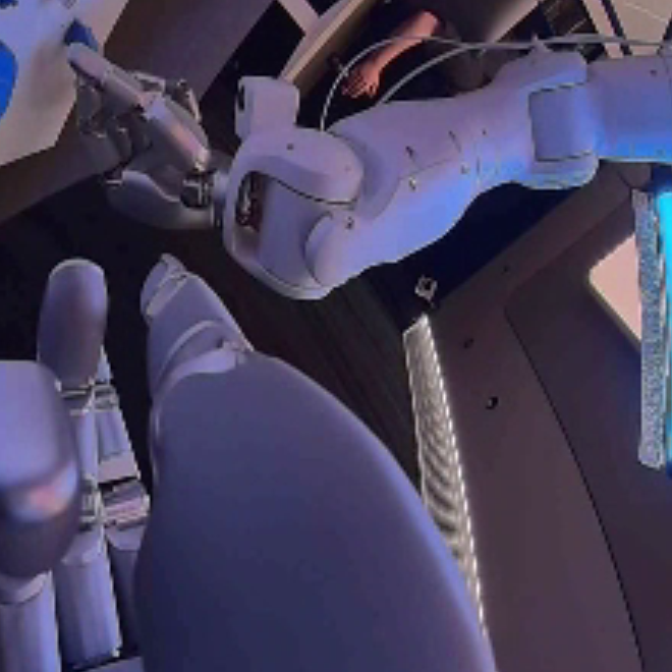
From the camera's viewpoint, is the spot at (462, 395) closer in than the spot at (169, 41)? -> No.
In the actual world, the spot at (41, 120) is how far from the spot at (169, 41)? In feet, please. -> 0.7 feet.
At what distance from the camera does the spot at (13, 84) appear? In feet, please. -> 0.6 feet.
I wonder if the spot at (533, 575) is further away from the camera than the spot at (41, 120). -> Yes.
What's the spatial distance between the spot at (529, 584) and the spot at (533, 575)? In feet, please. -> 0.1 feet.
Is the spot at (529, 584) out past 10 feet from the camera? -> No.
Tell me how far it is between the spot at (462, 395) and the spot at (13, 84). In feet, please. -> 7.3 feet.
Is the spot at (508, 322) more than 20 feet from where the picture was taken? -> No.
